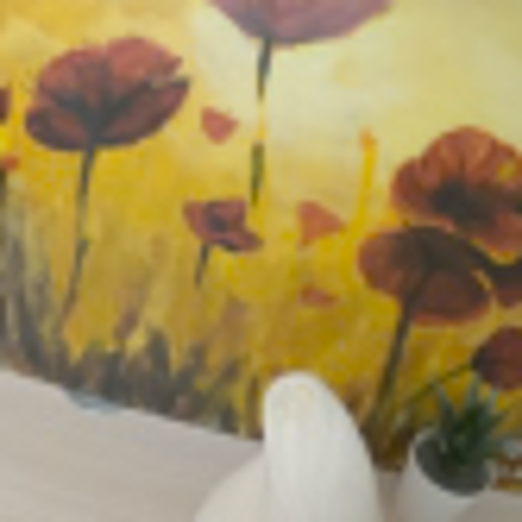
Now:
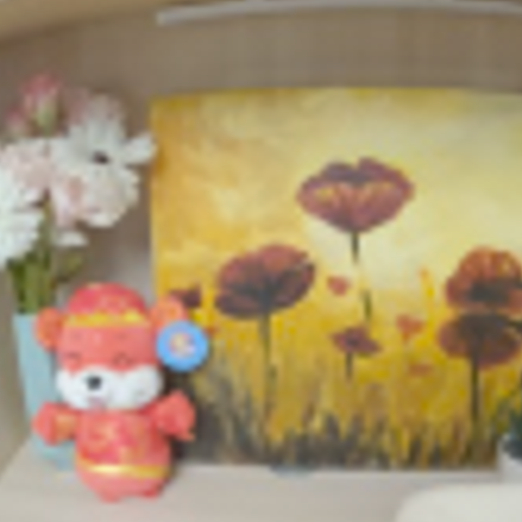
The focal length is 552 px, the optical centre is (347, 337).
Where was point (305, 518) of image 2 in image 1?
[88, 488]
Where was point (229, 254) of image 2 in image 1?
[65, 45]
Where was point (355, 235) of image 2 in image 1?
[268, 48]
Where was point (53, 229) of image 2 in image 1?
out of view
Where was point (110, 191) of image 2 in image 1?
out of view
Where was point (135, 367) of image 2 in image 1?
out of view
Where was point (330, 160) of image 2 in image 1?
out of view
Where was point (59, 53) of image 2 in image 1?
out of view
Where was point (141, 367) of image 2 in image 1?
out of view
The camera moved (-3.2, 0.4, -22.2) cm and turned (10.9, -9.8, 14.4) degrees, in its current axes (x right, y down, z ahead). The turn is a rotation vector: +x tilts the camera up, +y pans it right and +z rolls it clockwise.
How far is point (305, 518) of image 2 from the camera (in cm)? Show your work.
In image 1: (88, 488)
Lens distortion: too large to triangulate
Estimated depth: about 52.4 cm
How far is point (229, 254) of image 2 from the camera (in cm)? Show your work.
In image 1: (65, 45)
Lens distortion: too large to triangulate
Estimated depth: about 52.5 cm
